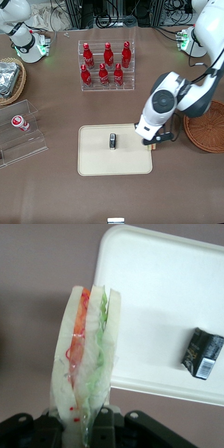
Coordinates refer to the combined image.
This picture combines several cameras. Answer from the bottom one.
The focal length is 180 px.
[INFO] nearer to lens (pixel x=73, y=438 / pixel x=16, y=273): Pixel x=73, y=438
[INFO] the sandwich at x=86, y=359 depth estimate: 11.6 centimetres
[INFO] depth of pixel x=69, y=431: 10.1 centimetres
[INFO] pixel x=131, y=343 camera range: 32.6 centimetres
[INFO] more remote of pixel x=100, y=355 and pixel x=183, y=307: Pixel x=183, y=307
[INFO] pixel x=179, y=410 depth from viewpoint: 36.2 centimetres
